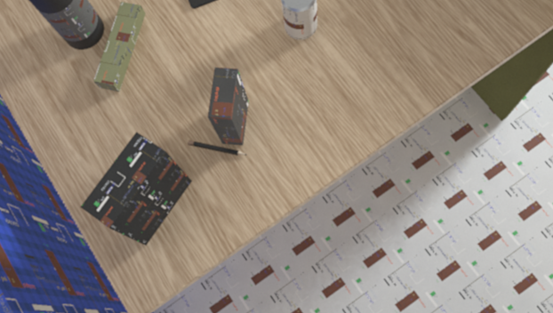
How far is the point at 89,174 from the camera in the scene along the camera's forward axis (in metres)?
1.20

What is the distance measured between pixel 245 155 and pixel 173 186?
156 millimetres

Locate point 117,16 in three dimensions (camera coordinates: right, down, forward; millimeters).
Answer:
(-325, -286, 1243)

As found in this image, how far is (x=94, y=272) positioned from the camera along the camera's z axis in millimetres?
1588

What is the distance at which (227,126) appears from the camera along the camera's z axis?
1.08m

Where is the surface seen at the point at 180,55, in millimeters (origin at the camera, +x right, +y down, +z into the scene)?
(-195, -206, 1249)

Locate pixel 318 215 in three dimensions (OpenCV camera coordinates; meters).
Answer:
(0.132, 0.185, 1.953)

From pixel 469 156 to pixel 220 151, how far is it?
106.3cm

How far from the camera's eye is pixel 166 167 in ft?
3.35

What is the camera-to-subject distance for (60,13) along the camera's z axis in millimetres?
1127

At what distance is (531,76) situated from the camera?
1676 millimetres

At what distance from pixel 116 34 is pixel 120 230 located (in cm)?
44.4

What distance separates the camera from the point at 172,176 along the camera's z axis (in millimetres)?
1065

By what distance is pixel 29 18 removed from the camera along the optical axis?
4.264ft

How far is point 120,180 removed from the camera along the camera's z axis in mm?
969
